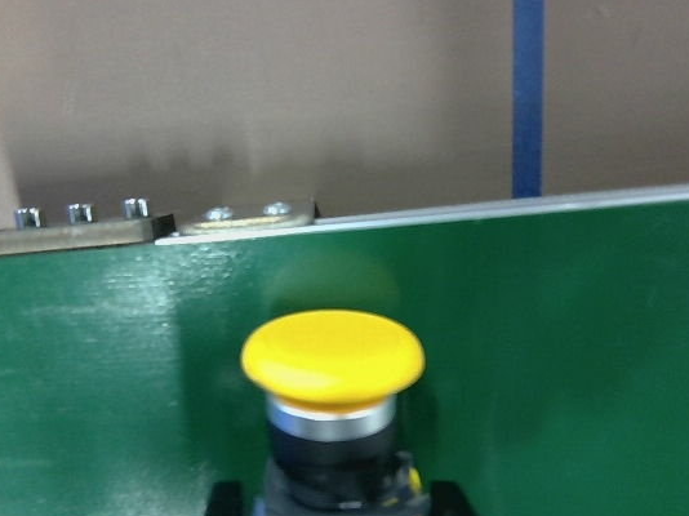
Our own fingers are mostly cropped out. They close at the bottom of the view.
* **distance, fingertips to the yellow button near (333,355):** 5.5 cm
